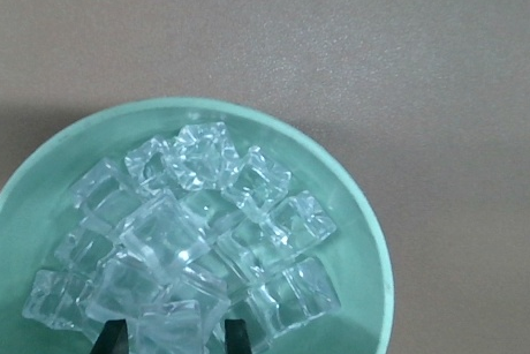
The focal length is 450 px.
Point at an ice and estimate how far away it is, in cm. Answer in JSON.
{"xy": [259, 186], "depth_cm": 15.8}
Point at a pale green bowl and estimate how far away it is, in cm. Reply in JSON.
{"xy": [343, 344], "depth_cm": 15.2}
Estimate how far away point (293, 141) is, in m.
0.13
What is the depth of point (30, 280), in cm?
15.9
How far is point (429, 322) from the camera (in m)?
0.19
